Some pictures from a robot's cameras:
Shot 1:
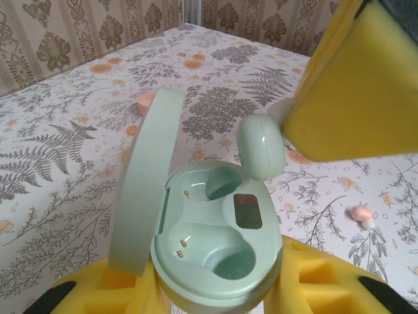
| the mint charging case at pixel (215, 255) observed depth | 8 cm |
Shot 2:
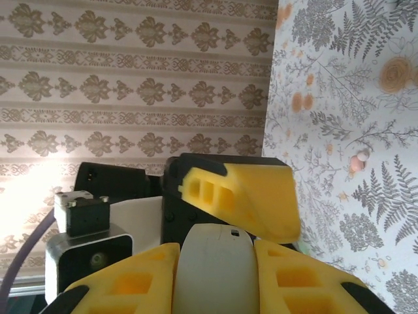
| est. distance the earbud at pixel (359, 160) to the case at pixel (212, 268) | 32 cm |
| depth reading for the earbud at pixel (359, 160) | 33 cm |
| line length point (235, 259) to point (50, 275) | 11 cm |
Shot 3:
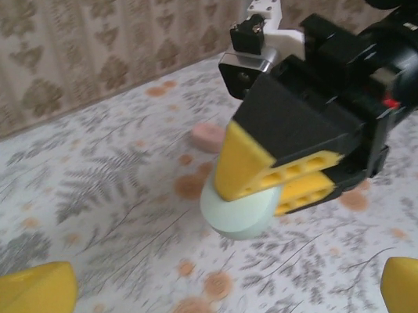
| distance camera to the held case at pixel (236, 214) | 16 cm |
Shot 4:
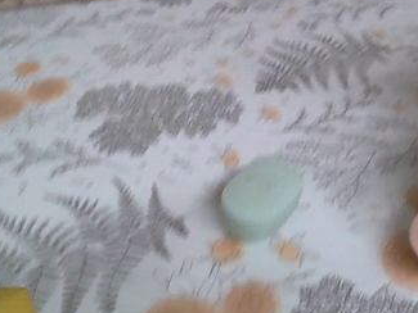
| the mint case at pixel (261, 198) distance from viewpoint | 31 cm |
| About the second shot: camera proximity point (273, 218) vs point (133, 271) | point (133, 271) |
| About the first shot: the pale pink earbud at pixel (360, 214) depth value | 27 cm |
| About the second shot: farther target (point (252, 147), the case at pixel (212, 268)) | point (252, 147) |
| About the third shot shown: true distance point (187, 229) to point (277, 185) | 22 cm |
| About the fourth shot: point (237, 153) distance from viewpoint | 37 cm |
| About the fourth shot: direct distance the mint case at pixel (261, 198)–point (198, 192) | 5 cm |
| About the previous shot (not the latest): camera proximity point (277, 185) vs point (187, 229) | point (277, 185) |
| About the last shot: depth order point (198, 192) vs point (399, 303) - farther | point (198, 192) |
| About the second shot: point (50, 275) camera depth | 13 cm |
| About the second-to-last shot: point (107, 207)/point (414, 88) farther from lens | point (107, 207) |
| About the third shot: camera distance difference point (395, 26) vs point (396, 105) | 3 cm |
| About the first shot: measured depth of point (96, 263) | 7 cm |
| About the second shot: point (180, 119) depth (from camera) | 69 cm |
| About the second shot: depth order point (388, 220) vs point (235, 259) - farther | point (388, 220) |
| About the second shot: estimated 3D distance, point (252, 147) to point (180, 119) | 23 cm |
